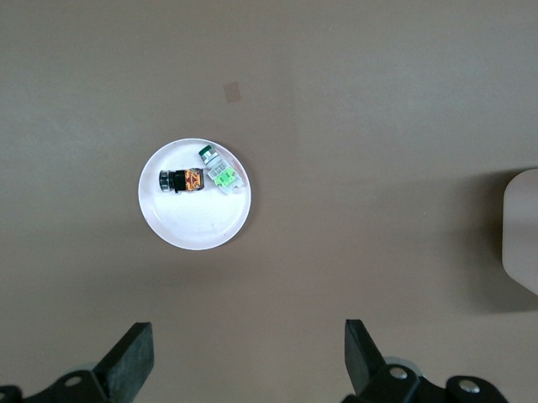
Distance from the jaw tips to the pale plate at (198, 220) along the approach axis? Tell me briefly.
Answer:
39.3 cm from the fingertips.
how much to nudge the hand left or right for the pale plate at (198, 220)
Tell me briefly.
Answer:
Should be 11.5 cm left.
